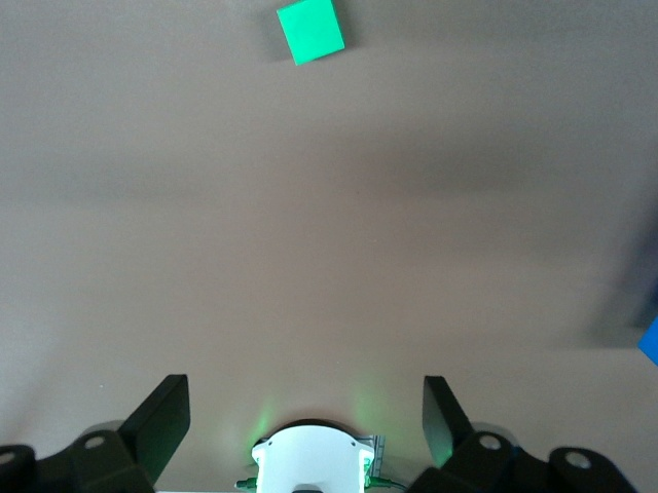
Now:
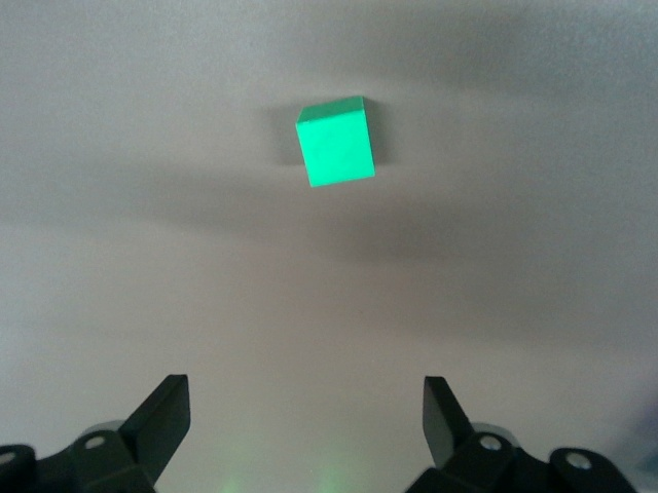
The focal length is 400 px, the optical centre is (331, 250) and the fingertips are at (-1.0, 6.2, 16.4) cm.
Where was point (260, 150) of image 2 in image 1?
[254, 49]
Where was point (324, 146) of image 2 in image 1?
[301, 26]
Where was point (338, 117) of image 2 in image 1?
[309, 1]
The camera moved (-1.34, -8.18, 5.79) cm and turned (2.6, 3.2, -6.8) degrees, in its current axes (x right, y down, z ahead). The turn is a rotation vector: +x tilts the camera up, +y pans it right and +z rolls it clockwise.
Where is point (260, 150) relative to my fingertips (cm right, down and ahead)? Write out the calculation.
Match in image 1: (254, 49)
Lens distortion: small
Corrected for the turn = (254, 49) rotated by (-2.6, -3.2, 6.8) degrees = (256, 60)
Shift in y = 60 − 150 = -90 px
Pixels from centre = 60 − 250 = -190 px
Depth = (focal length × move down − pixels from centre × move ahead) / shift = (400 × (-8.18) − (-190) × 5.79) / (-90) = (-3272 − (-1100.1)) / (-90) = -2171.9 / (-90) = 24.1 cm
Right of the camera = (x − centre x) × depth / focal length = (260 − 331) × 24.1 / 400 = -4.3 cm
Down from the camera = (y − centre y) × depth / focal length = (150 − 250) × 24.1 / 400 = -6.0 cm
From the fingertips = (right, down, depth) − fingertips = (-4.3, -6.0, 24.1) − (-1.0, 6.2, 16.4) = (-3.3, -12.2, 7.7) cm
If I closed now, would that point be between the fingertips? no
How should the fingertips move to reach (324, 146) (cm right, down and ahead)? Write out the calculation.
Match in image 1: (301, 26)
Lens distortion: small
Corrected for the turn = (301, 26) rotated by (-2.6, -3.2, 6.8) degrees = (305, 45)
Shift in y = 45 − 146 = -101 px
Pixels from centre = 45 − 250 = -205 px
Depth = (focal length × move down − pixels from centre × move ahead) / shift = (400 × (-8.18) − (-205) × 5.79) / (-101) = (-3272 − (-1186.95)) / (-101) = -2085.05 / (-101) = 20.6 cm
Right of the camera = (x − centre x) × depth / focal length = (324 − 331) × 20.6 / 400 = -0.4 cm
Down from the camera = (y − centre y) × depth / focal length = (146 − 250) × 20.6 / 400 = -5.4 cm
From the fingertips = (right, down, depth) − fingertips = (-0.4, -5.4, 20.6) − (-1.0, 6.2, 16.4) = (0.6, -11.6, 4.2) cm
If I closed now, would that point be between the fingertips? no
